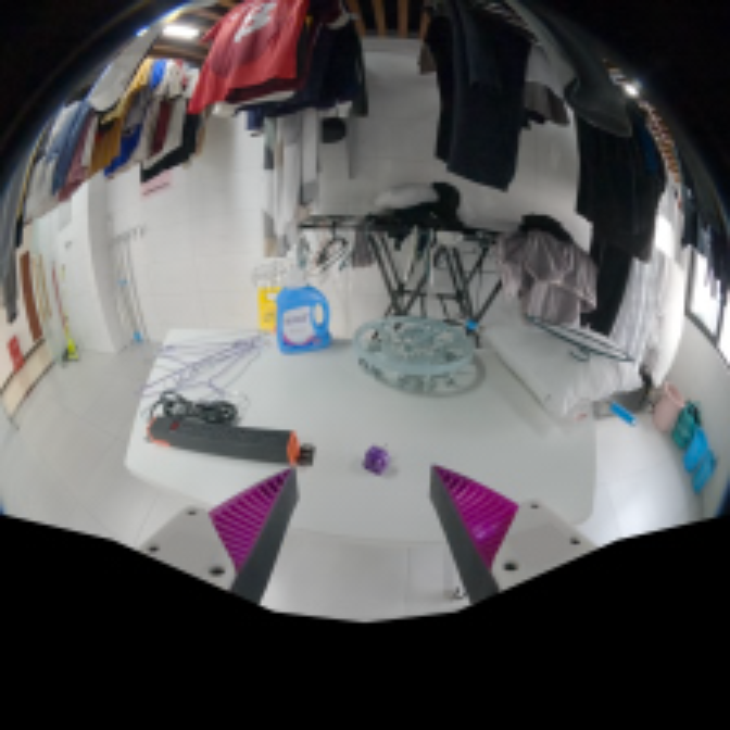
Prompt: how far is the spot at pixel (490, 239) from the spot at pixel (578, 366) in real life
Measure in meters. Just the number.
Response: 1.04

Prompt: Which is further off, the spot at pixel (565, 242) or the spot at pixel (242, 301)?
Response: spot at pixel (242, 301)

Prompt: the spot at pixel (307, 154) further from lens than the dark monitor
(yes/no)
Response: not in the image

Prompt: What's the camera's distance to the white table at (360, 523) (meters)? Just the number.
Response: 0.44

